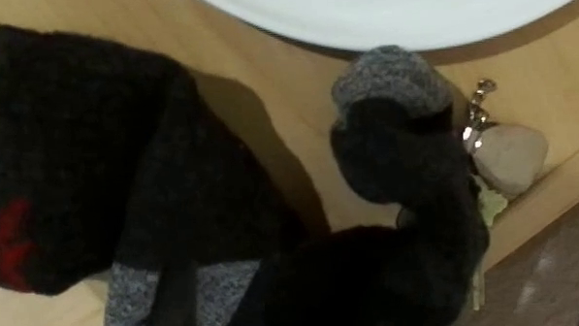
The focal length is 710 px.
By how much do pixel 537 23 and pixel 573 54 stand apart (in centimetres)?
2.2

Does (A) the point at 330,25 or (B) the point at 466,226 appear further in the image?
(A) the point at 330,25

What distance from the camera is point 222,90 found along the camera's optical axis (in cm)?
24.5

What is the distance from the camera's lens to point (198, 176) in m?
0.206

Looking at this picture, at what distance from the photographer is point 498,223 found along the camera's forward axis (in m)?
0.288

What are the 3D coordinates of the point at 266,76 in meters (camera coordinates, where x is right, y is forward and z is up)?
(-0.008, 0.249, 0.030)

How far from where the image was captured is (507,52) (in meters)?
0.276

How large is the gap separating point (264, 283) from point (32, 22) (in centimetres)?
10.8

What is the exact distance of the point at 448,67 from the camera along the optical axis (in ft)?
0.886

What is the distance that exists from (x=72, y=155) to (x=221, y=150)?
0.042 m

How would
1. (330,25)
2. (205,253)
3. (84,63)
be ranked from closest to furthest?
1. (84,63)
2. (205,253)
3. (330,25)

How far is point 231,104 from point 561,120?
136 millimetres

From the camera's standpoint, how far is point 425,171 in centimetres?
20.8

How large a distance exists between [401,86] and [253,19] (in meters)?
0.050

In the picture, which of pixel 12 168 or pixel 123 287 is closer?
pixel 12 168

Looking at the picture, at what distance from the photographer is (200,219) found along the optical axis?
0.691 feet

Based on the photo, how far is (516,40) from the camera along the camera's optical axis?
0.275m

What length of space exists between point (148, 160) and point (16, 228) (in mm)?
41

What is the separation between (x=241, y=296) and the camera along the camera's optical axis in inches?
8.77

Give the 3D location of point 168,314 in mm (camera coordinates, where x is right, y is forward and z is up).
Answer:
(-22, 128, -28)

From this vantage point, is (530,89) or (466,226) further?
(530,89)

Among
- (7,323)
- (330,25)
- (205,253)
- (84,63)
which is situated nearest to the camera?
(84,63)

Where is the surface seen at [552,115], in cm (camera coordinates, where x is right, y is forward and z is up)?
(10.4, 28.9, 1.8)
